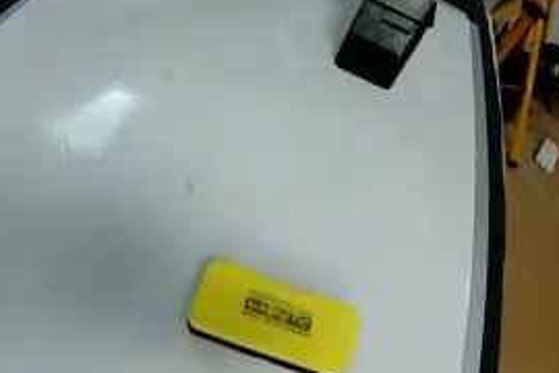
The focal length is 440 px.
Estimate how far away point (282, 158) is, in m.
0.380
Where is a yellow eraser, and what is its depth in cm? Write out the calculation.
Position in the image: (301, 330)
Opposite edges: (197, 292), (353, 349)
Span in the image = √((353 − 197)² + (349 − 292)²) = 166 px
Physical span ≈ 11.0 cm
Depth = focal length × physical span / span in the image = 440 × 11.0 / 166 = 29.2 cm
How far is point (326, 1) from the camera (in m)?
0.542
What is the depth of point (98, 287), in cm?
27.9
